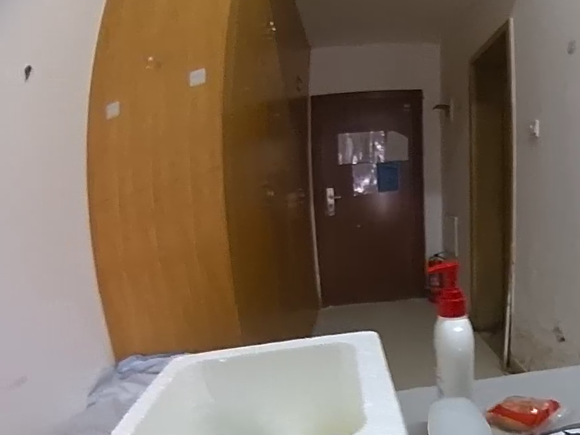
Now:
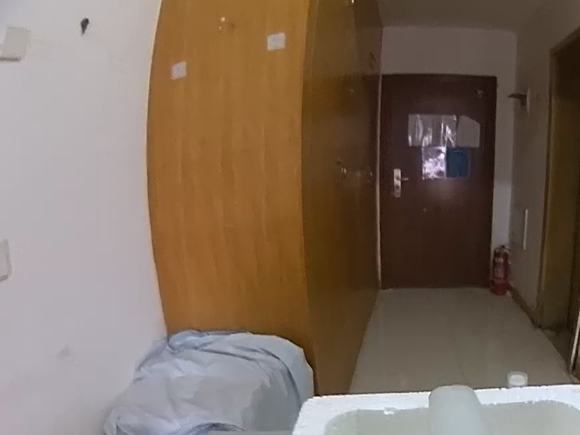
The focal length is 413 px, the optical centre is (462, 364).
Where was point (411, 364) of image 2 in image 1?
hidden
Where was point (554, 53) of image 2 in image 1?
[473, 61]
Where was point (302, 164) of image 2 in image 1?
[225, 190]
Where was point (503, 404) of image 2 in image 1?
[300, 347]
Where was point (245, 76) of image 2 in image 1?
[171, 112]
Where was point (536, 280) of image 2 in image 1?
[469, 284]
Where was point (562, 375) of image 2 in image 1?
[497, 373]
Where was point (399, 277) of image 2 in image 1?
[338, 294]
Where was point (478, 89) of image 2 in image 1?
[404, 103]
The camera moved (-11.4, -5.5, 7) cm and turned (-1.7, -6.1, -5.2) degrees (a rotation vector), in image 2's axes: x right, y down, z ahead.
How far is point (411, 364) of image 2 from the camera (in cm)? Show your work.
In image 1: hidden, so can't triangulate
Depth ≈ 237.9 cm
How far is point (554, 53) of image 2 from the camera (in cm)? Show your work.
In image 1: (473, 61)
Lens distortion: too large to triangulate
Depth ≈ 208.6 cm
